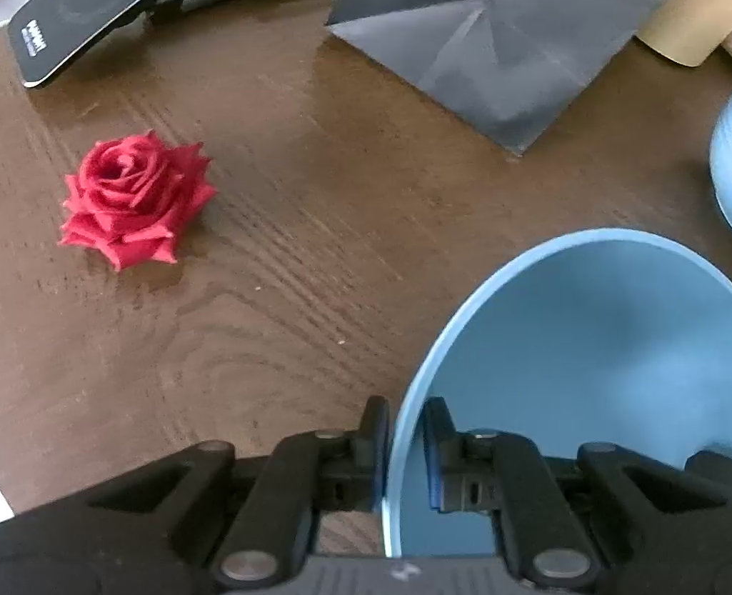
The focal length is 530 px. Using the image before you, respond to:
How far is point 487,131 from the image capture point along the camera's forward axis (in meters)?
0.281

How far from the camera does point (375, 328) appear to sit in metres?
0.225

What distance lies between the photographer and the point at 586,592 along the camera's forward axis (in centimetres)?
5.3

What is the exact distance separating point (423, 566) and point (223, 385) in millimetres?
153

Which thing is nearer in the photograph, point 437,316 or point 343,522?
point 343,522

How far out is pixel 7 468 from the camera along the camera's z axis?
0.163 meters

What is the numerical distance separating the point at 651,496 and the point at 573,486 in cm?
1.5

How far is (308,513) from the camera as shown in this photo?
7.6 centimetres

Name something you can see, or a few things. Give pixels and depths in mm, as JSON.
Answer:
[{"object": "table", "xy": [305, 231], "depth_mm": 233}]

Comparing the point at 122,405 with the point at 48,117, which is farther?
the point at 48,117

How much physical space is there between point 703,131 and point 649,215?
14.9cm

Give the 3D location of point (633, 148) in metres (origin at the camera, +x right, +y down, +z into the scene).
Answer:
(0.183, -0.102, 0.325)

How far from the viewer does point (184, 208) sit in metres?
0.196

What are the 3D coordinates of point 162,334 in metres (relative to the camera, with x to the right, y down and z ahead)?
(-0.081, 0.015, 0.200)

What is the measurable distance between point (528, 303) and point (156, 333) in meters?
0.141

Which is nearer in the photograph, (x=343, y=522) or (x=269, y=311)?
(x=343, y=522)

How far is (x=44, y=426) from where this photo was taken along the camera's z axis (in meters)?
0.174

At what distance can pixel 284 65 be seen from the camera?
0.267m
